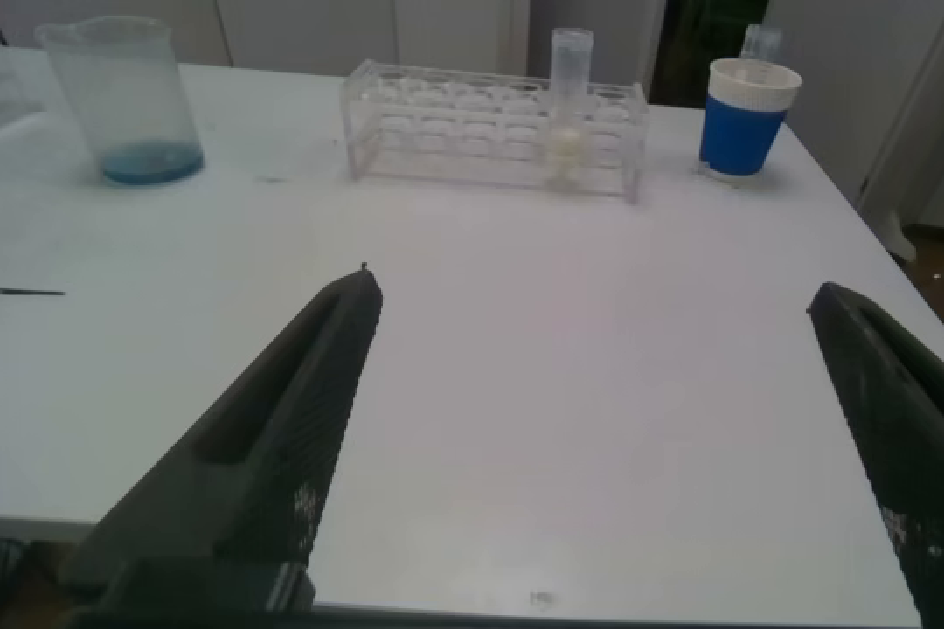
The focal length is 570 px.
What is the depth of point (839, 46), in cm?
139.2
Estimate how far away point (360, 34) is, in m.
1.290
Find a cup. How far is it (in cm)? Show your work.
Position in the image: (752, 86)
Opposite edges: (743, 175), (757, 59)
Span in the image = √((757 - 743)² + (175 - 59)²) = 117 px
Actual span ≈ 9.8 cm
Depth = focal length · actual span / span in the image = 570 · 9.8 / 117 = 47.7 cm
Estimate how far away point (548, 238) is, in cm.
42.2
